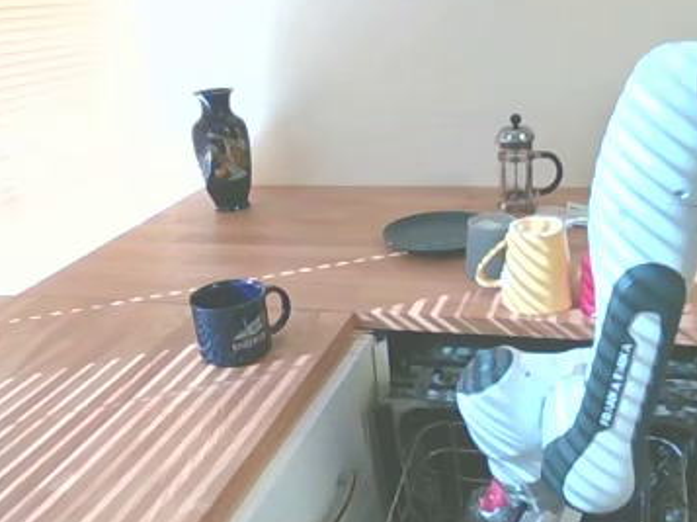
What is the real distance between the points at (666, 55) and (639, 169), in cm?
8.7
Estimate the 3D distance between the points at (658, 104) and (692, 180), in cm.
6.5
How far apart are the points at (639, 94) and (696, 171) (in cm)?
7.3
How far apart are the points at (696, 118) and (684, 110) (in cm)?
1.1
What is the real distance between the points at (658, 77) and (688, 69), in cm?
2.1
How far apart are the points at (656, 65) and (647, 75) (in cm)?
1.0
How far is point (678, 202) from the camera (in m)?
0.613
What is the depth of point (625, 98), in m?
0.615
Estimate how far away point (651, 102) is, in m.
0.592
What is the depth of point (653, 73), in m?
0.592
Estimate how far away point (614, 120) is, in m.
0.629
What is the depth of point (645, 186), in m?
0.614
